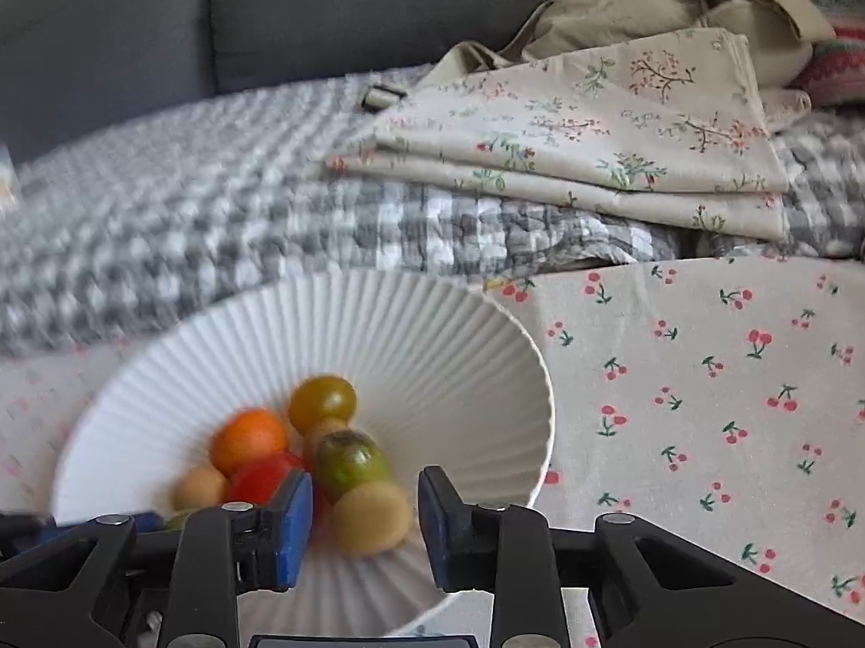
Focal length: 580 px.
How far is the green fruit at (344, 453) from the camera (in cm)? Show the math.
Physical size ~ 2.2 cm
Endpoints: (336, 432), (357, 486)
Apparent size = sqrt((357 - 336)**2 + (486 - 432)**2) = 58 px
Depth = focal length * physical size / apparent size = 580 * 2.2 / 58 = 22.0 cm
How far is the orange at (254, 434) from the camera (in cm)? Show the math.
Physical size ~ 3.5 cm
Endpoints: (209, 455), (282, 422)
Apparent size = sqrt((282 - 209)**2 + (455 - 422)**2) = 80 px
Depth = focal length * physical size / apparent size = 580 * 3.5 / 80 = 25.4 cm
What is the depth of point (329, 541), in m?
0.206
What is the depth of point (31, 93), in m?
0.848
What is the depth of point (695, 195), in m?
0.296
